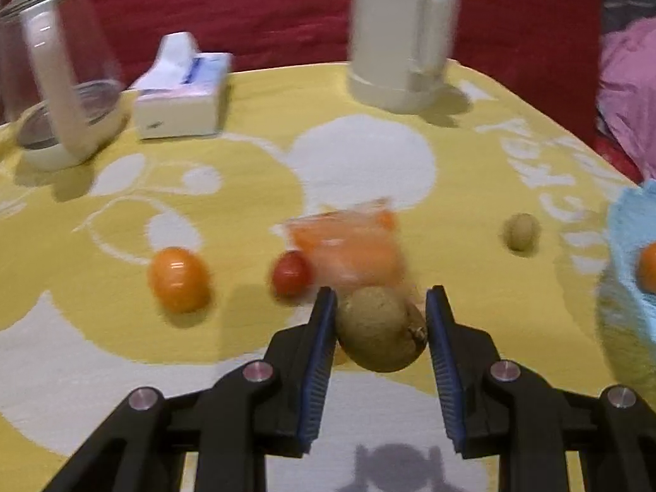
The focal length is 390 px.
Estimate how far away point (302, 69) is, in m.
0.505
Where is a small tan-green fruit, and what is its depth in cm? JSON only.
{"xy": [379, 330], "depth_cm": 11.0}
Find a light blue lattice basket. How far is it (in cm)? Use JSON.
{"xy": [650, 213], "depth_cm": 27.0}
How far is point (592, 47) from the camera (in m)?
1.076
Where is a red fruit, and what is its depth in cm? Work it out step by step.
Position in the image: (292, 276)
Opposite edges: (278, 259), (302, 293)
Apparent span = sqrt((302 - 278)**2 + (293 - 259)**2) = 42 px
Physical span ~ 2.5 cm
Distance = focal length * physical span / apparent span = 390 * 2.5 / 42 = 23.2 cm
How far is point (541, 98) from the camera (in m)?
1.084
